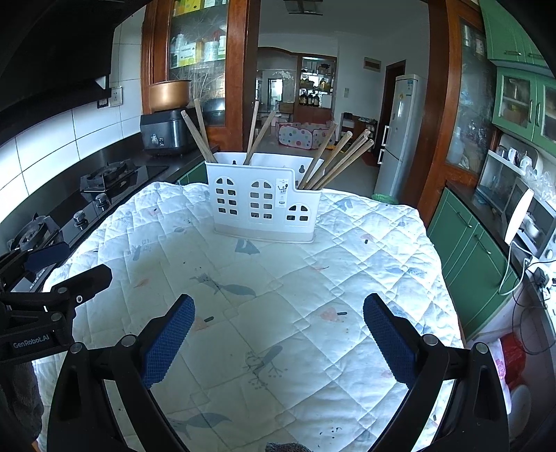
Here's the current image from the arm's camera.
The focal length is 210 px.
versus the white basket @ 255,200, the quilted white cloth @ 278,358 in camera depth: closer
Vertical direction in the photo, the white basket @ 255,200 to the quilted white cloth @ 278,358: down.
